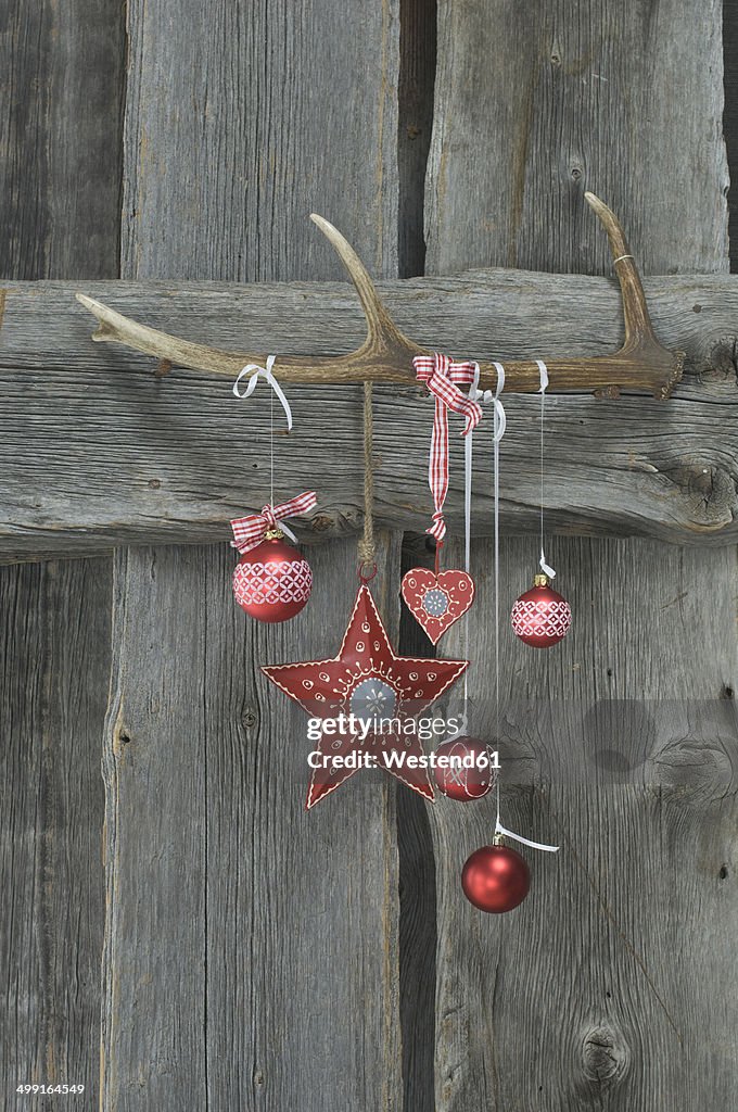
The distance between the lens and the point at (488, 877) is 885 millimetres.
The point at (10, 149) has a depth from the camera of 1065 millimetres.
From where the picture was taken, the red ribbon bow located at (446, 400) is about 873 millimetres away.
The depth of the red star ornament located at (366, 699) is 909 millimetres.
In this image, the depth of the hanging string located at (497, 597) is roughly 968 millimetres.
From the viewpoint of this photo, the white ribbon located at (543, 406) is 938 millimetres away.
